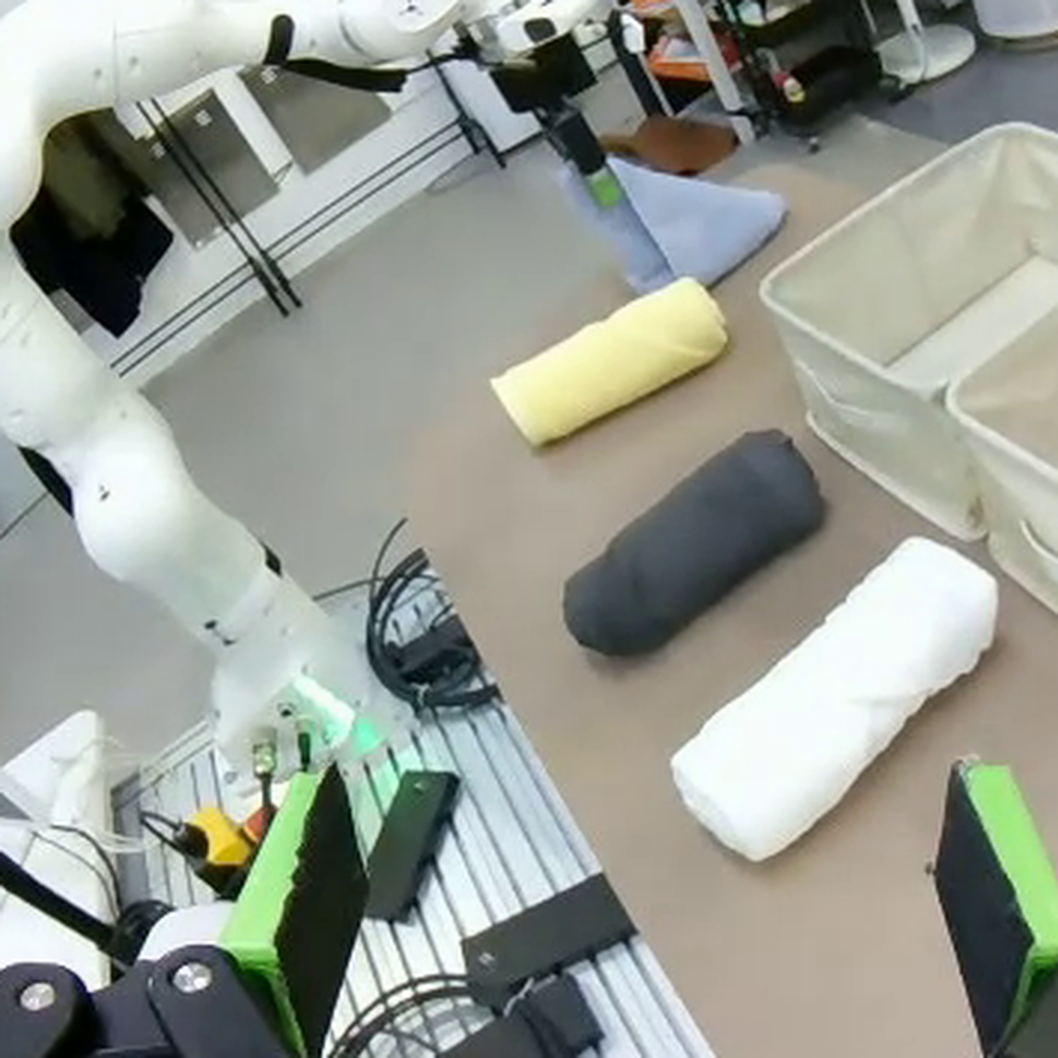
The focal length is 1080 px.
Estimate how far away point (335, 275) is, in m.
3.990
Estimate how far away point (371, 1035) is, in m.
0.789
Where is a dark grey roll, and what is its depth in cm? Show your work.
Pixel: (749, 505)
Opposite edges: (573, 636), (805, 463)
Apparent size = √((805 − 573)² + (636 − 463)²) = 289 px
True size ≈ 20.7 cm
Distance = focal length × true size / apparent size = 1080 × 20.7 / 289 = 77.4 cm
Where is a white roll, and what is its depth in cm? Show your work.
Pixel: (782, 755)
Opposite edges: (707, 826), (973, 565)
Apparent size = √((973 − 707)² + (826 − 565)²) = 373 px
True size ≈ 21.9 cm
Distance = focal length × true size / apparent size = 1080 × 21.9 / 373 = 63.4 cm
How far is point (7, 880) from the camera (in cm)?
55.9
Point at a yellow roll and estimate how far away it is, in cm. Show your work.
Pixel: (669, 332)
Opposite edges: (510, 413), (715, 311)
Apparent size = √((715 − 510)² + (413 − 311)²) = 229 px
True size ≈ 20.8 cm
Distance = focal length × true size / apparent size = 1080 × 20.8 / 229 = 98.1 cm
